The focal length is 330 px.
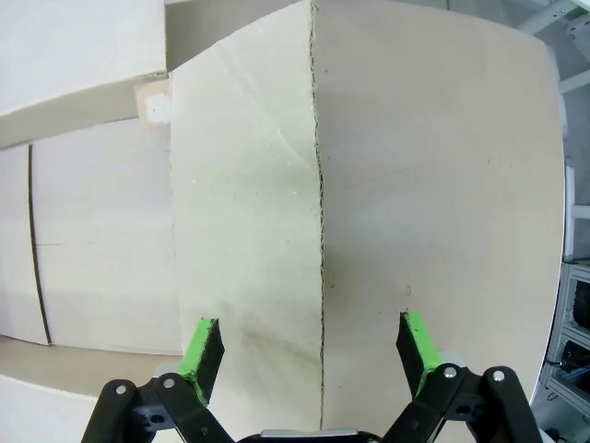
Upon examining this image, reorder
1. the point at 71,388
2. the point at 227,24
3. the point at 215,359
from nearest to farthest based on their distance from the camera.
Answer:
the point at 215,359 → the point at 71,388 → the point at 227,24

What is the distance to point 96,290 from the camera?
0.309m

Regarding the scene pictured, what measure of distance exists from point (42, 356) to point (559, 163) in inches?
25.61

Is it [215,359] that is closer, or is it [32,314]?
[215,359]

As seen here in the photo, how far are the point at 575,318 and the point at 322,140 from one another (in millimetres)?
1434

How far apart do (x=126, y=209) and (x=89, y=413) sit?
0.649 feet

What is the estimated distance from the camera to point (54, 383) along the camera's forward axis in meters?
0.232

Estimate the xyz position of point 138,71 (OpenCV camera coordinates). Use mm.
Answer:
(-110, -111, 196)

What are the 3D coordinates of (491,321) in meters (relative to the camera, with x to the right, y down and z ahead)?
(0.222, 0.103, 0.323)

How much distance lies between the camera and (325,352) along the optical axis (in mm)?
322

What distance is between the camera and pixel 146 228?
0.302m

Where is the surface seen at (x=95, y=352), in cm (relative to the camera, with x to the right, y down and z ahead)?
(-22.6, 13.7, 31.1)

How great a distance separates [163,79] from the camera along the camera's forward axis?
19.3 centimetres

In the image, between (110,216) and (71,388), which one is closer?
(71,388)

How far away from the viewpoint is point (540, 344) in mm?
329

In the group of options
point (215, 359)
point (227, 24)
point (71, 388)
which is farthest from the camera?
point (227, 24)

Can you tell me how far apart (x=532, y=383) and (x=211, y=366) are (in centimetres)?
43.9

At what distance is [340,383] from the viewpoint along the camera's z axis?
326 millimetres

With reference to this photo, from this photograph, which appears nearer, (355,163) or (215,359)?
(215,359)

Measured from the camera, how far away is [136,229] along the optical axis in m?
0.303

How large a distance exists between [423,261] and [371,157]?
0.377 feet

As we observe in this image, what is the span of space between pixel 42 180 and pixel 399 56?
0.410m

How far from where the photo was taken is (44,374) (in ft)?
0.804
